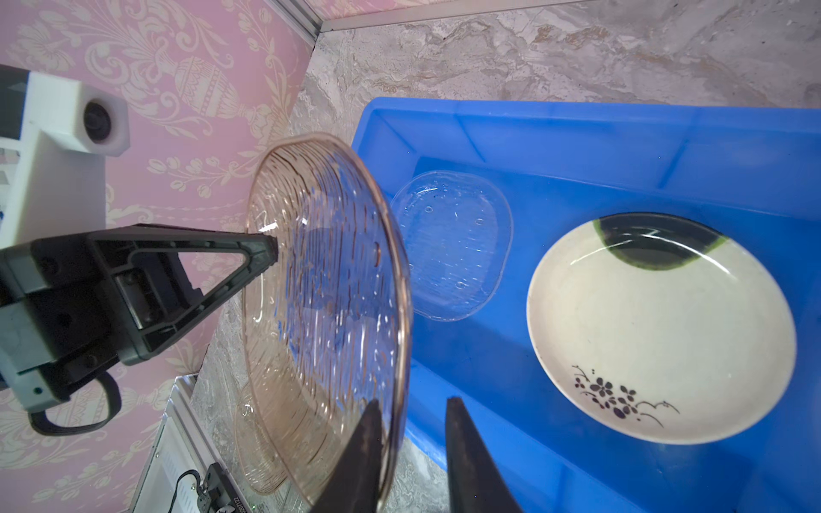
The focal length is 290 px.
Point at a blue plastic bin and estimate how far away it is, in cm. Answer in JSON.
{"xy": [725, 168], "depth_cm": 17.5}
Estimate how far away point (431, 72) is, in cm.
38.5
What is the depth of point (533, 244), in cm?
27.4
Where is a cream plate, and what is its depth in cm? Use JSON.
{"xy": [663, 328], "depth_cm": 21.3}
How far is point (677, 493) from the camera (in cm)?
19.8
